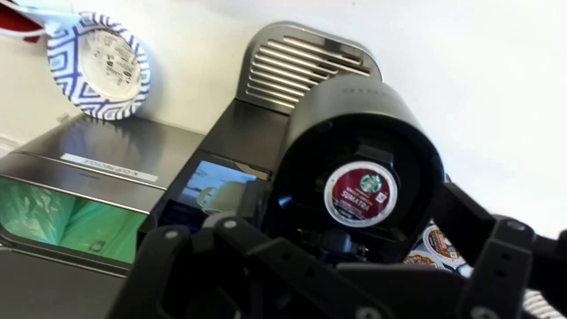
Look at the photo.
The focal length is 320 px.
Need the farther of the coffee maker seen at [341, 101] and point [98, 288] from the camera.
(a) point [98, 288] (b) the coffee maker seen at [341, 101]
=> (a) point [98, 288]
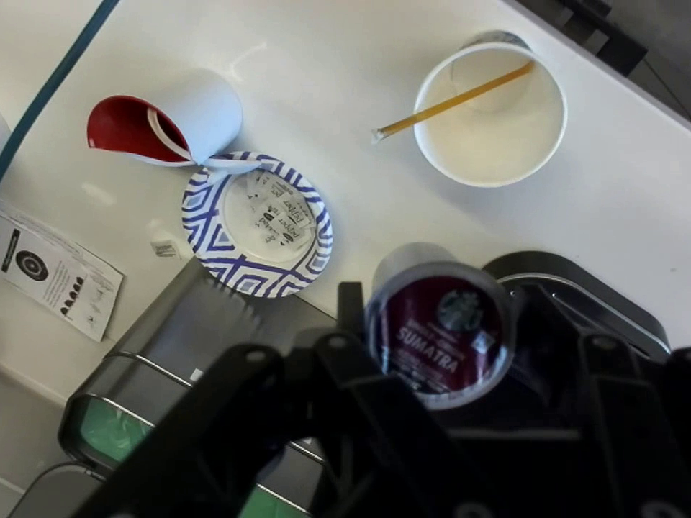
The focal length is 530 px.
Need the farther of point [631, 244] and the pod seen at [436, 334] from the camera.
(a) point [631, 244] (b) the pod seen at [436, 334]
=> (a) point [631, 244]
